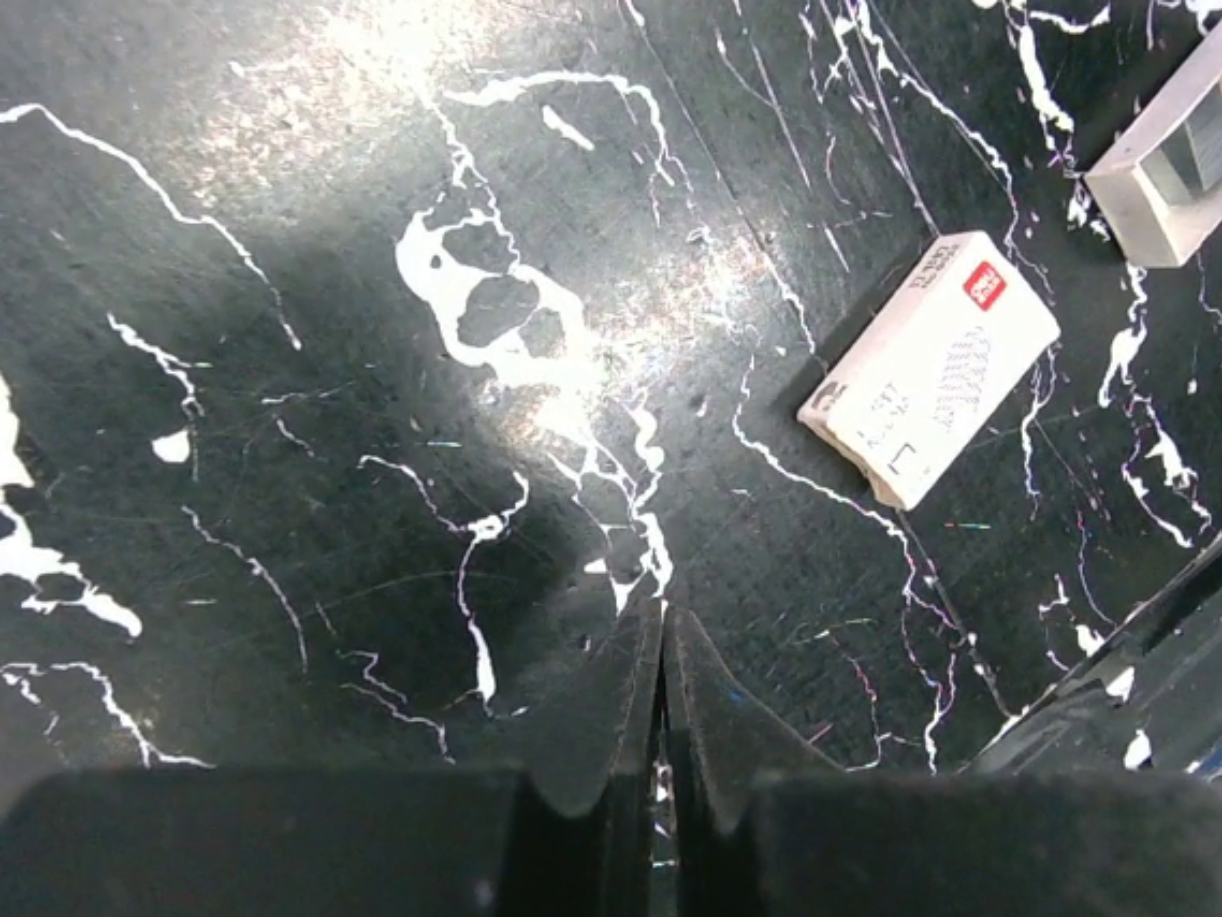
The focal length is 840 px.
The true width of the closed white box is 3.3 cm.
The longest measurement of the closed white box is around 5.4 cm.
